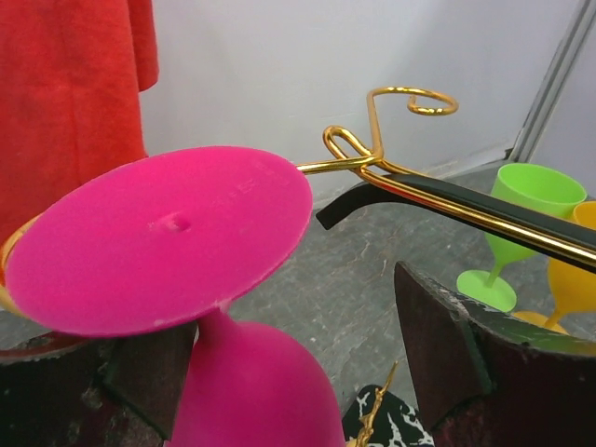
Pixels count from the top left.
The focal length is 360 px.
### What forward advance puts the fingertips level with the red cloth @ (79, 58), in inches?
3.8

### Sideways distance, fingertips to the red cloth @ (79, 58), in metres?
left by 0.108

